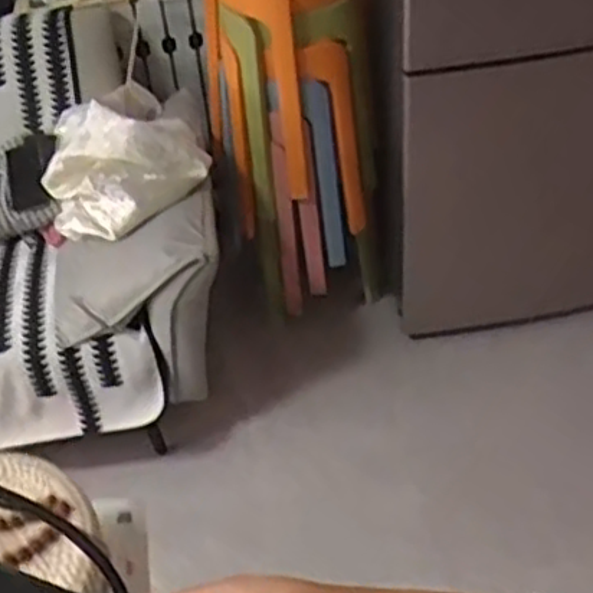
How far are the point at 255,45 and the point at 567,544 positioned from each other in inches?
43.79

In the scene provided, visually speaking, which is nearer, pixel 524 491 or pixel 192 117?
pixel 524 491

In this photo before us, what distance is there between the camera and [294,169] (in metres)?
1.745

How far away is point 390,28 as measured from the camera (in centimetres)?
164.1

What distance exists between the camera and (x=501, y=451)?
1733 mm

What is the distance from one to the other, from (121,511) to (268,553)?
2.941ft

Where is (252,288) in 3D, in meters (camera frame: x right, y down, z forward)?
(-0.105, -0.019, 2.057)

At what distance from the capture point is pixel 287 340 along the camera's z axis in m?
2.114

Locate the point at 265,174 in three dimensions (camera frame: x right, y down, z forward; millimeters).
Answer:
(-64, -253, 1788)

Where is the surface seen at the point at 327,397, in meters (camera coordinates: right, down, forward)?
(0.062, 0.204, 1.771)

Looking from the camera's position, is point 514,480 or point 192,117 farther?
point 192,117

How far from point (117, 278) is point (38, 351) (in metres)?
0.203

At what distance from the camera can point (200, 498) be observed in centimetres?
171.6

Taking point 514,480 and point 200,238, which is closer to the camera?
point 200,238

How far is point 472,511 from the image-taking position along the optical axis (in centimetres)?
169.8

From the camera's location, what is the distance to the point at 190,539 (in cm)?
170.1

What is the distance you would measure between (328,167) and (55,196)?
1.820ft

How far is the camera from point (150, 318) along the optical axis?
1563 millimetres

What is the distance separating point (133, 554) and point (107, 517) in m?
0.047

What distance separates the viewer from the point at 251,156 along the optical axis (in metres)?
1.791

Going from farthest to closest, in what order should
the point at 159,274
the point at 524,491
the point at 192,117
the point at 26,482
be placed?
the point at 192,117
the point at 524,491
the point at 159,274
the point at 26,482

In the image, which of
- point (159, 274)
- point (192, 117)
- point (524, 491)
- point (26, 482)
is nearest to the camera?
point (26, 482)

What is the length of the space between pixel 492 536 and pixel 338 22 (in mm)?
1003
